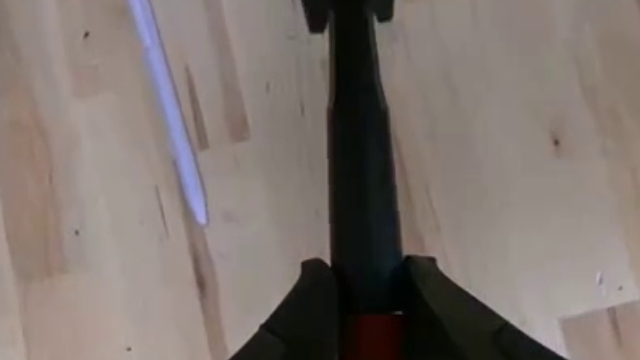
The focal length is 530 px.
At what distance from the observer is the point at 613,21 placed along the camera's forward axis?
0.283 m

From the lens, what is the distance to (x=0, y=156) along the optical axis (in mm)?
272

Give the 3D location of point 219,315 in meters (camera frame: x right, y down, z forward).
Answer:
(-0.050, 0.068, 0.262)

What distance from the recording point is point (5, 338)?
0.260 m

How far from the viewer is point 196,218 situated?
0.269 m

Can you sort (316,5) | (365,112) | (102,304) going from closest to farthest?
(365,112), (316,5), (102,304)

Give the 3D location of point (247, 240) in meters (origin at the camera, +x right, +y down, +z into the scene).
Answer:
(-0.037, 0.031, 0.267)

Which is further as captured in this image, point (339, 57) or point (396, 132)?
point (396, 132)

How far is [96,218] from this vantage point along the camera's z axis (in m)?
0.268

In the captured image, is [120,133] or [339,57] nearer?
[339,57]

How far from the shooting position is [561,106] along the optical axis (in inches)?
10.91

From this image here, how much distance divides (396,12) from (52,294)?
231 mm

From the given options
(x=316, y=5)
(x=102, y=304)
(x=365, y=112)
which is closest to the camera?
(x=365, y=112)

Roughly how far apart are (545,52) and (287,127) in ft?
0.470

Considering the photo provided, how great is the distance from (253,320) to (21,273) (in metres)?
0.121

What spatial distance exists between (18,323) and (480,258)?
23.6cm

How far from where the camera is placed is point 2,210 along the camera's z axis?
269 mm

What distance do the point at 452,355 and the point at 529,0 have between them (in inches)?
10.45

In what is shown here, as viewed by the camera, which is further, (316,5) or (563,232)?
(563,232)

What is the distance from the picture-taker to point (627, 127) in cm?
27.6

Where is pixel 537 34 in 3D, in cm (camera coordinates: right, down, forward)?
(11.6, -7.8, 28.2)

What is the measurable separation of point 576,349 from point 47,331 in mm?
266

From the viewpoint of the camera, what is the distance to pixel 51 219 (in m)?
0.268
